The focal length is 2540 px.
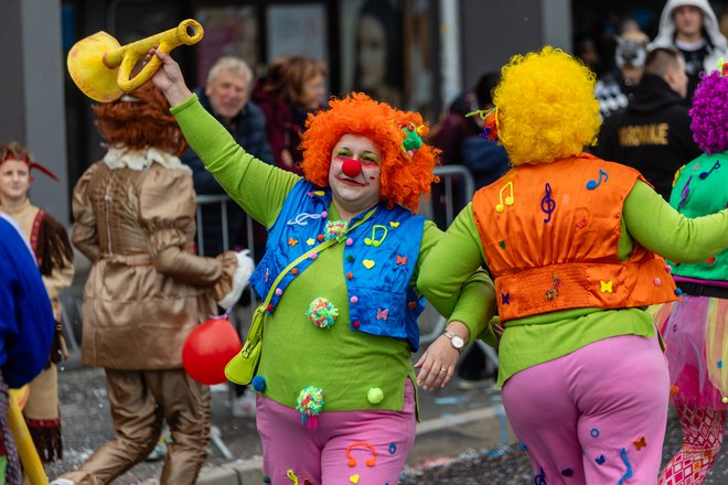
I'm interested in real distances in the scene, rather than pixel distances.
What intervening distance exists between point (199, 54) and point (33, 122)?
9958mm

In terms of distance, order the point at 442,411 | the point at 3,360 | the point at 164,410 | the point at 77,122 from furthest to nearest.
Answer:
the point at 77,122, the point at 442,411, the point at 164,410, the point at 3,360

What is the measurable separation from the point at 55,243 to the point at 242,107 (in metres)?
2.89

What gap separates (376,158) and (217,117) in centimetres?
595

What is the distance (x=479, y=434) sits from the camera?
1443cm

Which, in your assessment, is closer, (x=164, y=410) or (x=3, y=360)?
(x=3, y=360)

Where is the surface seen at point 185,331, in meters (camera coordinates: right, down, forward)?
(-0.80, 0.40, 11.42)

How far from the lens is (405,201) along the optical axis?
881 centimetres

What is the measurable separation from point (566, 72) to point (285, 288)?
48.5 inches

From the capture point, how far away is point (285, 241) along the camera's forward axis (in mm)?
8739

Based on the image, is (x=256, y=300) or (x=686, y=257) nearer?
(x=686, y=257)

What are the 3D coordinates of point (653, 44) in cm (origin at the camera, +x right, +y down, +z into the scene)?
(191, -130, 1674)

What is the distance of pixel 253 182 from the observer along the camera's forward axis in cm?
899

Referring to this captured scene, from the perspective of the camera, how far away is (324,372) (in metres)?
8.45

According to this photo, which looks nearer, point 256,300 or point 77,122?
point 256,300

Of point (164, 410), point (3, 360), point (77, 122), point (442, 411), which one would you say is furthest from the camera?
point (77, 122)

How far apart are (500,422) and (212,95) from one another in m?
2.51

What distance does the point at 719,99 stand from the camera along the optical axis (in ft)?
32.6

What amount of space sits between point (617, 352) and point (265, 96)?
27.4ft

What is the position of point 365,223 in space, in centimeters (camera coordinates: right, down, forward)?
(1, -7, 872)

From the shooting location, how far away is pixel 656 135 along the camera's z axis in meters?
13.7

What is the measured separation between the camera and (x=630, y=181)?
790 centimetres

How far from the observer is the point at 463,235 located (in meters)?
8.21
